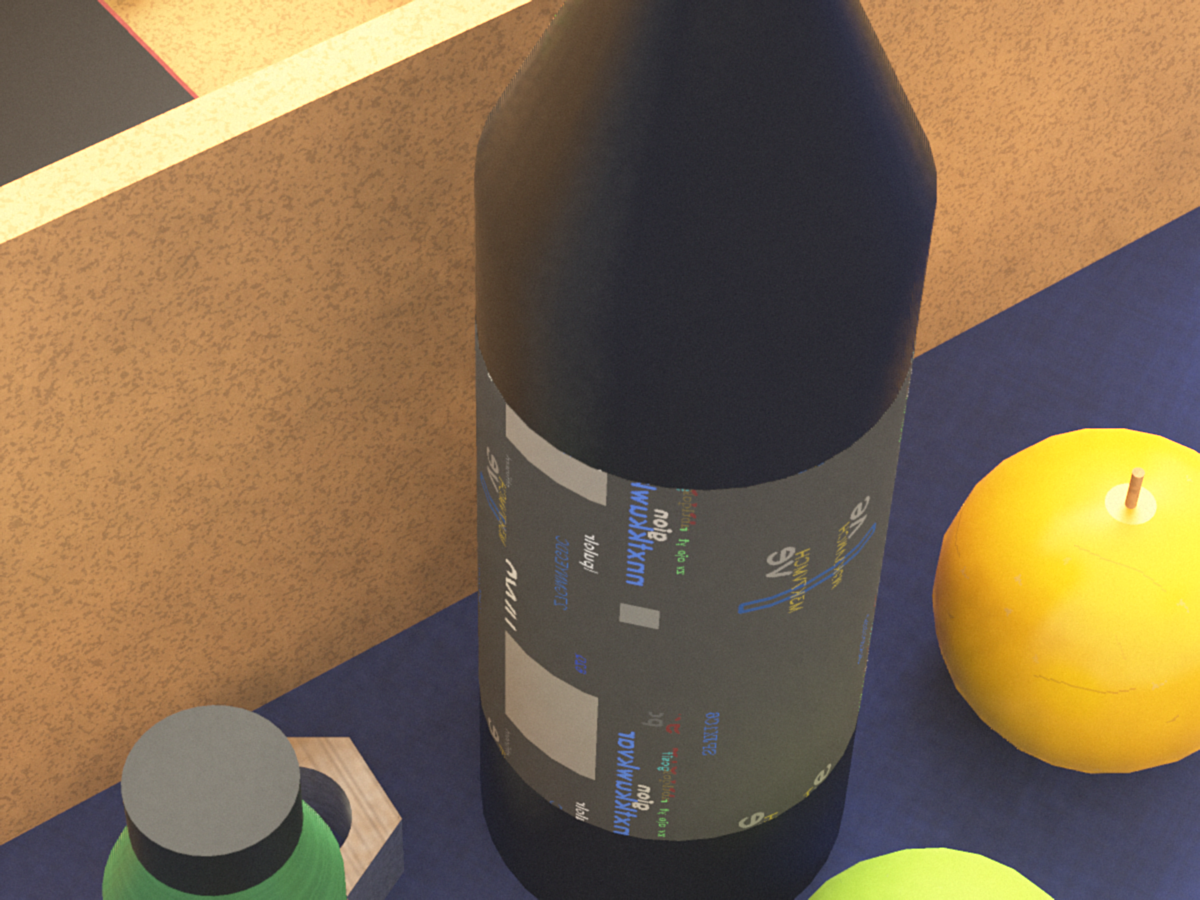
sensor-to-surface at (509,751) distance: 634 millimetres
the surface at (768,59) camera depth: 491 millimetres
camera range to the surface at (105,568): 626 millimetres
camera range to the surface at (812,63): 496 millimetres
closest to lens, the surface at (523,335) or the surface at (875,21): the surface at (523,335)
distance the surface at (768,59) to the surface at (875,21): 166 millimetres
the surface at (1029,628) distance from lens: 645 millimetres
